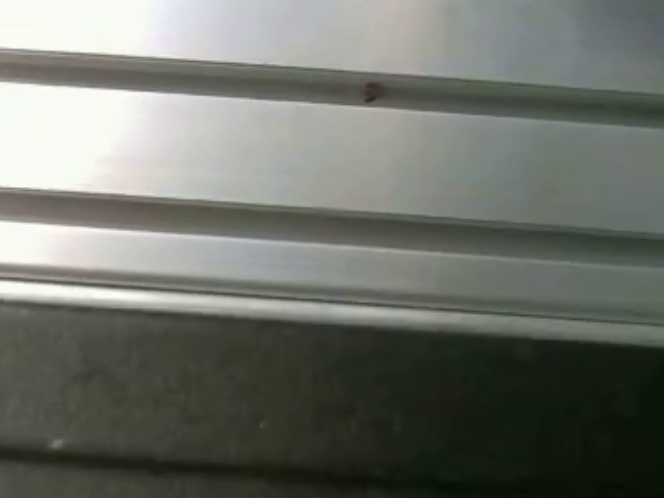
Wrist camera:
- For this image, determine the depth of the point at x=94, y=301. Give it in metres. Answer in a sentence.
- The camera is separated from the point at x=94, y=301 by 0.211 metres.
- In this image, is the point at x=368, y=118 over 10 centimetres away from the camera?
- yes
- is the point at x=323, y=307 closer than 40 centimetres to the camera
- yes
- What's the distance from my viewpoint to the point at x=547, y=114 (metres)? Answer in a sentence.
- The estimated depth of the point at x=547, y=114 from the camera is 0.223 metres.
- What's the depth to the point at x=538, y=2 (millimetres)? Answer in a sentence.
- The camera is separated from the point at x=538, y=2 by 227 millimetres.
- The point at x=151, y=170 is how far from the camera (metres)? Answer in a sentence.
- The point at x=151, y=170 appears at a camera distance of 0.220 metres.
